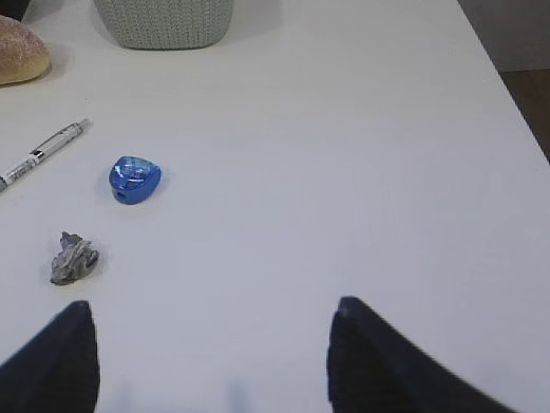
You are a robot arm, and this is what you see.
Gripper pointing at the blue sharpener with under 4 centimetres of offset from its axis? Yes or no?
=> no
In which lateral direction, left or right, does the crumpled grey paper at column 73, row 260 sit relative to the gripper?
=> Looks like left.
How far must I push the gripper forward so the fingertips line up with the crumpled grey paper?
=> About 22.4 centimetres along the axis.
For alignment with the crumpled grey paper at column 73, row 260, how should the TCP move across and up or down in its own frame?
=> It's 9.3 centimetres left and 11.6 centimetres down in the gripper's frame.
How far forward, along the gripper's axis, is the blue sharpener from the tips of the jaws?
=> 28.7 centimetres in the pointing direction.
